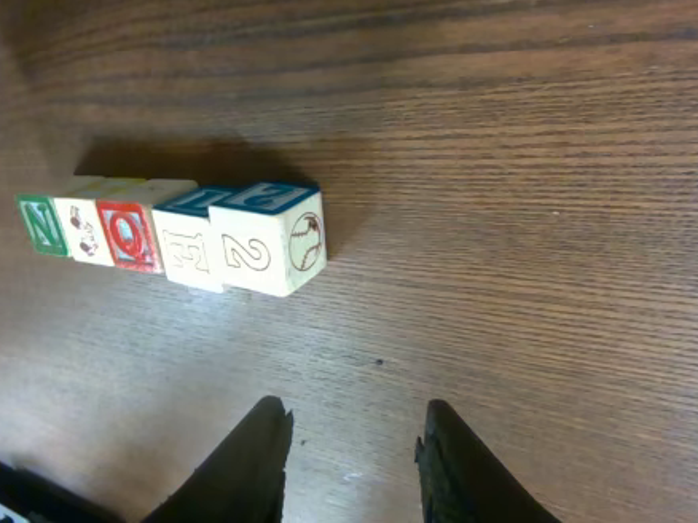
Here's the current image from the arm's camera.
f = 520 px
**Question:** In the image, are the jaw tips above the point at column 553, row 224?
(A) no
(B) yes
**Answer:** A

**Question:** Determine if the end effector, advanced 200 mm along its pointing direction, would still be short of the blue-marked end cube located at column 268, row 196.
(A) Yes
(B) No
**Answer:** B

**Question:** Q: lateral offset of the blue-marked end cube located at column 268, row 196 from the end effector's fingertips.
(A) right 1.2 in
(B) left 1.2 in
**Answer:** B

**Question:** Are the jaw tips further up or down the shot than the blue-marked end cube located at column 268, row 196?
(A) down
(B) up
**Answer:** A

